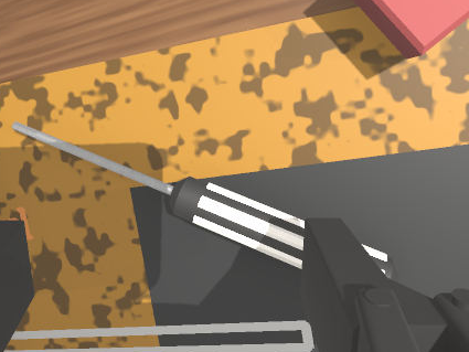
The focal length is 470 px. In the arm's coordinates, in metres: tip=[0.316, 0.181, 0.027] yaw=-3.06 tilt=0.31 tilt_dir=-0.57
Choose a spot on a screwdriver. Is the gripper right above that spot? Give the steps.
Screwdriver: at (221, 210)
Where the gripper would land: (196, 223)
Offset right in the image ≈ 0.010 m
Offset up in the image ≈ 0.006 m
Image right, in the arm's axes = (cos(yaw), sin(yaw)) = (cos(-3.06), sin(-3.06)) = (-0.997, -0.082)
Image up, in the arm's axes = (-sin(yaw), cos(yaw)) = (0.082, -0.997)
Move = offset right × image right + offset up × image up = 0.010 × (-0.997, -0.082) + 0.006 × (0.082, -0.997) = (-0.009, -0.007) m
Target = tip + move = (0.316, 0.181) + (-0.009, -0.007) = (0.307, 0.174) m
Distance to move = √((-0.009)² + (-0.007)²) = 0.011 m
Lined up (within 0.02 m)? 0.011 < 0.02, so yes
